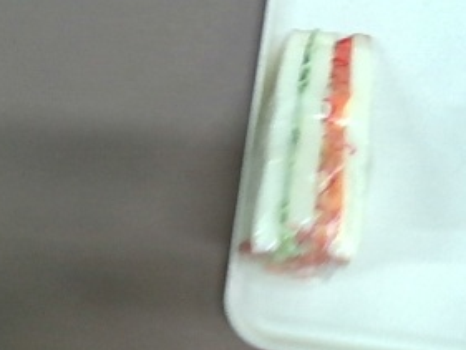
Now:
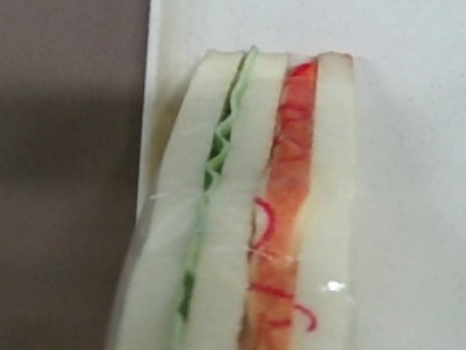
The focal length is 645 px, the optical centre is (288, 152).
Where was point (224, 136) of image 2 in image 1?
[306, 71]
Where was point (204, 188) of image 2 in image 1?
[299, 93]
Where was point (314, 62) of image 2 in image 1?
[350, 37]
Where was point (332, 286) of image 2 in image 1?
[358, 135]
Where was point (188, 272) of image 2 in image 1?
[295, 128]
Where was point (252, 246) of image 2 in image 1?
[322, 117]
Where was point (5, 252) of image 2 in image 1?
[175, 134]
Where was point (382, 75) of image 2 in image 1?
[385, 48]
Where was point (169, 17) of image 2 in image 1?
[275, 11]
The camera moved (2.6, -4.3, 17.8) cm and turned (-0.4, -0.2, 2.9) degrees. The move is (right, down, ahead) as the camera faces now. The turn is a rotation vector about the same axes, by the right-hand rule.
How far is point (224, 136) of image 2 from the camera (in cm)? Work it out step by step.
Same point in image 1: (306, 71)
Lens distortion: small
Without the rotation = (306, 71) rotated by (0.4, 0.2, -2.9) degrees = (304, 66)
Parallax in x = 304 − 224 = 80 px
Pixels from centre = 304 − 288 = 16 px
Depth = (focal length × move right − pixels from centre × move ahead) / parallax = (645 × 2.6 − 16 × 17.8) / 80 = (1677 − 284.8) / 80 = 1392.2 / 80 = 17.4 cm
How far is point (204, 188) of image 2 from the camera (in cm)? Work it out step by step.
Same point in image 1: (299, 93)
Lens distortion: small
Without the rotation = (299, 93) rotated by (0.4, 0.2, -2.9) degrees = (298, 88)
Parallax in y = 88 − 188 = -100 px
Pixels from centre = 88 − 152 = -64 px
Depth = (focal length × move down − pixels from centre × move ahead) / parallax = (645 × (-4.3) − (-64) × 17.8) / (-100) = (-2773.5 − (-1139.2)) / (-100) = -1634.3 / (-100) = 16.3 cm
